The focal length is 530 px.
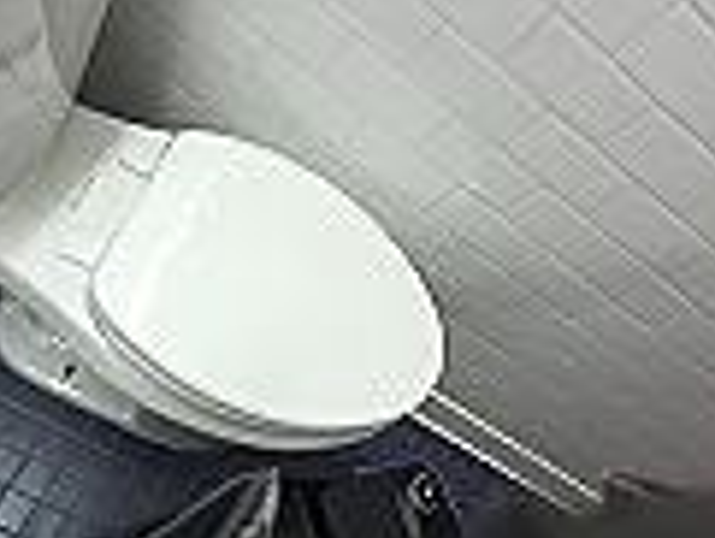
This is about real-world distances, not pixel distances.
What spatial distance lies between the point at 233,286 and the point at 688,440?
2.958 feet

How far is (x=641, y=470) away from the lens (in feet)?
3.629

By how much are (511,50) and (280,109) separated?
0.979 ft

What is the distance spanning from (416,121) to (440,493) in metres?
0.572

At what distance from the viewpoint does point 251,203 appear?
64.9 cm

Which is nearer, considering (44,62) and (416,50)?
(44,62)

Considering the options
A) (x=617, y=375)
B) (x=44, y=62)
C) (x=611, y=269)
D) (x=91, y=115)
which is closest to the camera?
(x=44, y=62)

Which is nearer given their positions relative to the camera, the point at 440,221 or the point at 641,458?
the point at 440,221

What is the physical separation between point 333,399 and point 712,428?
29.72 inches

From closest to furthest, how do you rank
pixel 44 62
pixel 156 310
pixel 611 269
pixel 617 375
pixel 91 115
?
pixel 44 62 → pixel 156 310 → pixel 91 115 → pixel 611 269 → pixel 617 375

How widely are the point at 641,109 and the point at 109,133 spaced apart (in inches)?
23.71

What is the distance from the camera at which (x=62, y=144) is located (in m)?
0.593

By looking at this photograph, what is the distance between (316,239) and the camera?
2.220ft

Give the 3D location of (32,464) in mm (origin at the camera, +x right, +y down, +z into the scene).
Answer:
(-515, 309, 803)

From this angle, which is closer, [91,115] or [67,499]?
[91,115]

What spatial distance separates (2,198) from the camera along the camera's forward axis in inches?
20.64

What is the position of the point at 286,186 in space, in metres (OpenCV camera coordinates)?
(-0.093, -0.108, 0.693)

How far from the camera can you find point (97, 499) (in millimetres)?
827

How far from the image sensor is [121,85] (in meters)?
0.756

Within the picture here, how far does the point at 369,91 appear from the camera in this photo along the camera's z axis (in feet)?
2.157

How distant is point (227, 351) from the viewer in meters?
0.544

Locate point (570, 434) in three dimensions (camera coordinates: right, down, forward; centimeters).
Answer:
(43.7, 34.1, 109.3)

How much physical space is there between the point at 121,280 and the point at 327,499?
44.1cm
